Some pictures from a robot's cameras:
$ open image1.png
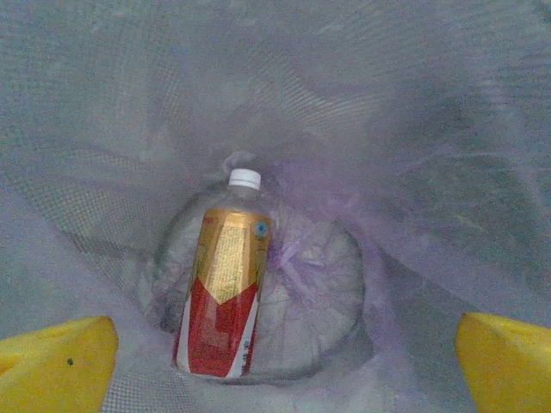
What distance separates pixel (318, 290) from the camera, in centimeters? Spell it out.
thirty-three centimetres

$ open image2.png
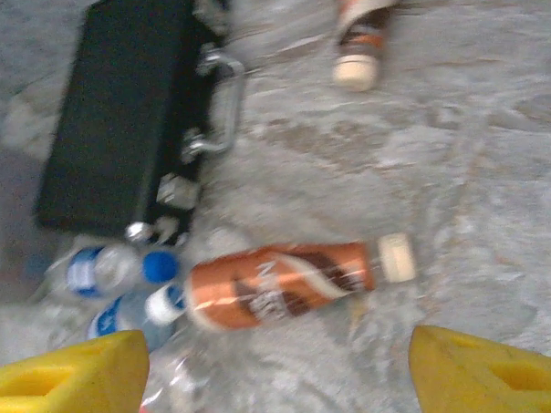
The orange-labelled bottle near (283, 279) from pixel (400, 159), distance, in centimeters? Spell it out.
thirteen centimetres

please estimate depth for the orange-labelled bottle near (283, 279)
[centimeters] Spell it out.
twenty-four centimetres

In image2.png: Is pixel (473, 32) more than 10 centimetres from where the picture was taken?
yes

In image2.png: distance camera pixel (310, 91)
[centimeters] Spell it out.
thirty-three centimetres

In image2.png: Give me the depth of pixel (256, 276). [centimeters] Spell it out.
twenty-four centimetres

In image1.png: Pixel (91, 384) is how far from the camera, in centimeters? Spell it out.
eight centimetres

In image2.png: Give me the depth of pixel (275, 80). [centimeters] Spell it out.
thirty-five centimetres

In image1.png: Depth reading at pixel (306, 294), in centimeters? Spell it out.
thirty-three centimetres

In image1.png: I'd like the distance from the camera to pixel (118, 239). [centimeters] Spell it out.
twenty-five centimetres

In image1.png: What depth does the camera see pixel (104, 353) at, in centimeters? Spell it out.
nine centimetres

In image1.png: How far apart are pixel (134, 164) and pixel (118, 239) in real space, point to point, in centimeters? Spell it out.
six centimetres

